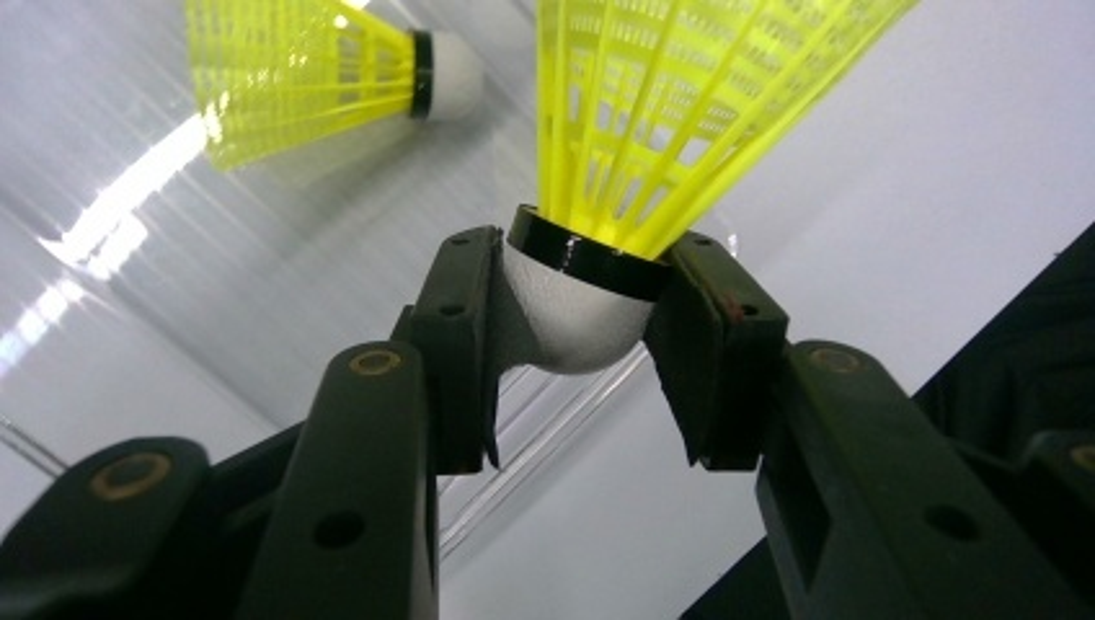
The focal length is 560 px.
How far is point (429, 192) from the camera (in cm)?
20.3
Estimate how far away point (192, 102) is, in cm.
18.8
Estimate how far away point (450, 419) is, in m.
0.081
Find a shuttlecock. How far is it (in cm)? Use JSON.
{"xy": [306, 71], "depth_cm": 14.9}
